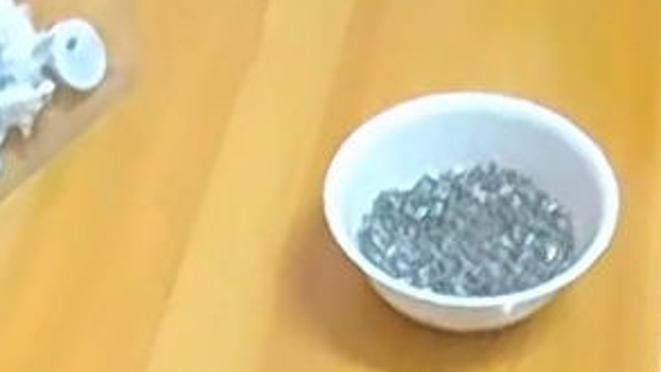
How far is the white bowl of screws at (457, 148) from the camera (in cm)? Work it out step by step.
Opposite edges: (322, 213), (619, 213)
Real span ≈ 12.8 cm
Span in the image = 619 − 322 = 297 px
Focal length ≈ 1320 px
Distance from the camera = focal length × real span / span in the image = 1320 × 12.8 / 297 = 56.9 cm
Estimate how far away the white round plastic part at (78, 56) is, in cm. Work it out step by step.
Opposite edges: (78, 18), (78, 94)
Real span ≈ 3.8 cm
Span in the image = 94 − 18 = 76 px
Distance from the camera = focal length × real span / span in the image = 1320 × 3.8 / 76 = 66.0 cm
